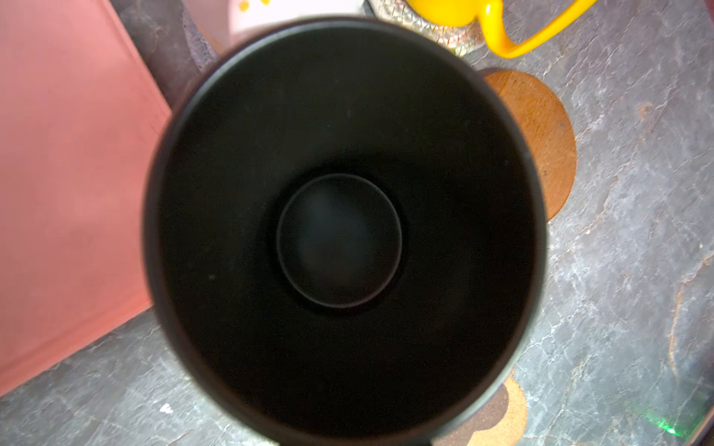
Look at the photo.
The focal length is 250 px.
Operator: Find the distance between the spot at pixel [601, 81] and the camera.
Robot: 8.6 inches
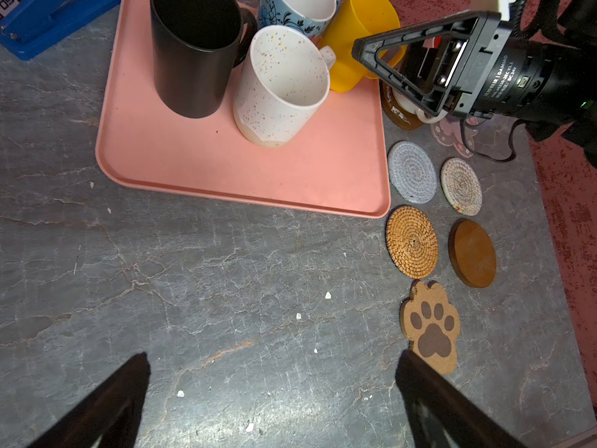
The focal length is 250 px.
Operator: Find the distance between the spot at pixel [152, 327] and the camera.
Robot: 9.2 inches
